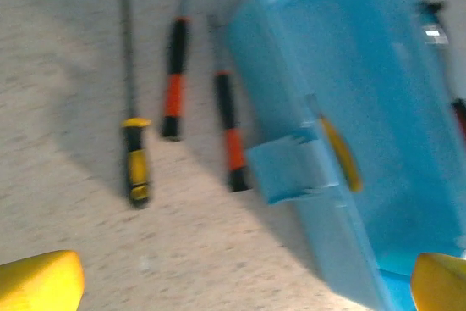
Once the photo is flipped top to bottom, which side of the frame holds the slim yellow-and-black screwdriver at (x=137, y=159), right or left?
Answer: Left
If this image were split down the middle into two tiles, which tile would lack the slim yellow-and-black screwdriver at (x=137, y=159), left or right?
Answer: Right
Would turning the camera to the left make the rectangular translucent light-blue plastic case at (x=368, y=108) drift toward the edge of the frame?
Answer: Yes
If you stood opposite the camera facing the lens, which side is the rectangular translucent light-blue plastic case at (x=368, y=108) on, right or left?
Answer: Left
